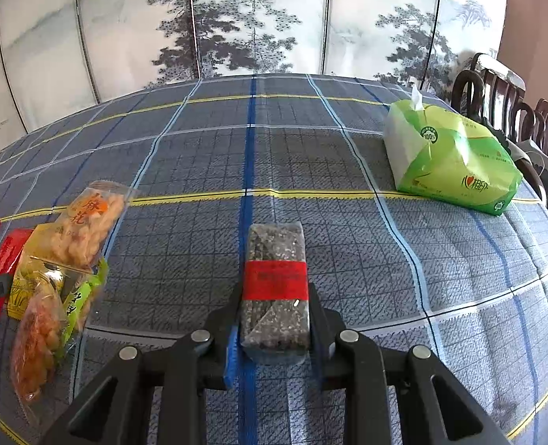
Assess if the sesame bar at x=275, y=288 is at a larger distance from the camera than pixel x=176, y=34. No
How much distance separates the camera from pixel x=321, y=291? 0.129 m
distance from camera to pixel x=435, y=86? 0.844 m
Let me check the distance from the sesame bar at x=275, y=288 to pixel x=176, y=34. 0.945 m
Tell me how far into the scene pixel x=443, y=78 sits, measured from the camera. 0.806 m
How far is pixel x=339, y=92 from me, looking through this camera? 0.351 m
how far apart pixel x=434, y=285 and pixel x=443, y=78 1.242 m
